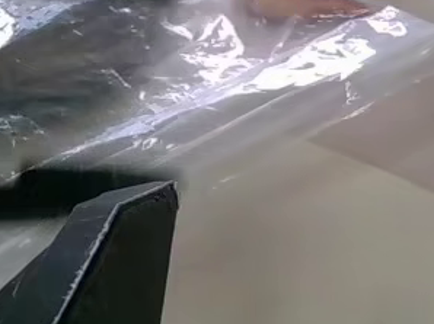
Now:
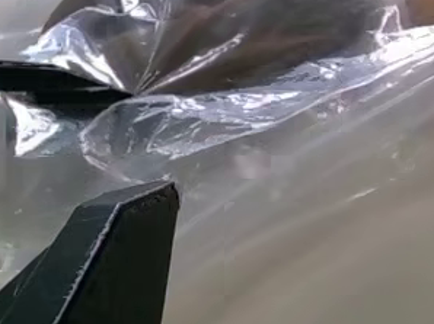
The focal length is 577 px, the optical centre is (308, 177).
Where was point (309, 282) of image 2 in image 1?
hidden
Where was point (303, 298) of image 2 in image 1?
hidden
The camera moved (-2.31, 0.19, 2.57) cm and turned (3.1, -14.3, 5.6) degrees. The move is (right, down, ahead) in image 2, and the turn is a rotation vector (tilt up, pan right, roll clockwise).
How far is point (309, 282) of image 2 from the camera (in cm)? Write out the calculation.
Same point in image 1: hidden, so can't triangulate
Estimated depth ≈ 19.3 cm
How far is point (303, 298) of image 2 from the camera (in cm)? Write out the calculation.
Same point in image 1: hidden, so can't triangulate
Estimated depth ≈ 18.8 cm
